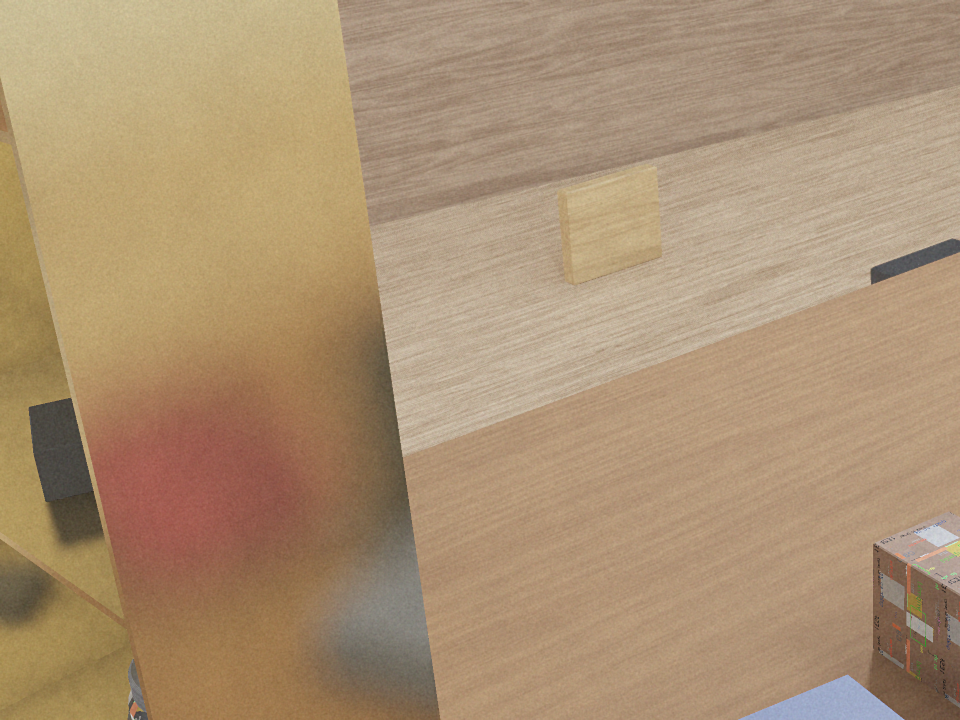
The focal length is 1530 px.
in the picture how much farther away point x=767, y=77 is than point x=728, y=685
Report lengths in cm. Approx. 366.2 centimetres
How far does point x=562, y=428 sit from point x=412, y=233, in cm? Approx. 289.0 centimetres
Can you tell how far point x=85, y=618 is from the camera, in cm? Approx. 106.6 centimetres
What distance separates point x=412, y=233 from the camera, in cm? Approx. 419.4 centimetres
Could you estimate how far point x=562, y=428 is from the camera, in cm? Approx. 134.4 centimetres
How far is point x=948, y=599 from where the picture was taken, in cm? Approx. 92.0 centimetres
